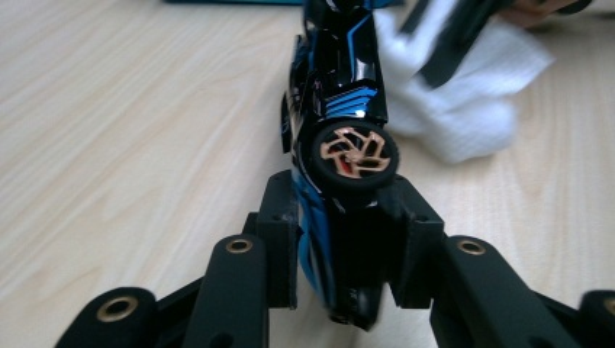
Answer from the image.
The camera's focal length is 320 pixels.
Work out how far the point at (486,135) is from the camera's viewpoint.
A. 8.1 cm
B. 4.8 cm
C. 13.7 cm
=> C.
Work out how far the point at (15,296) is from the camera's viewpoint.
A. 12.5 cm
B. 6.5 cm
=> A.
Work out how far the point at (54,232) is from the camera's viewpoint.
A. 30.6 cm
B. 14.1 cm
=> B.
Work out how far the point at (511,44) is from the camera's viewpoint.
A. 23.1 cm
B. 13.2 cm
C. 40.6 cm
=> B.
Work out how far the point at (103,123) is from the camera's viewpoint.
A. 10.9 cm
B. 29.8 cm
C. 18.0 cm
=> C.
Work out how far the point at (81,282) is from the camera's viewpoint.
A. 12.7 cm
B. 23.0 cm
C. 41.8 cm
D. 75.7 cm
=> A.
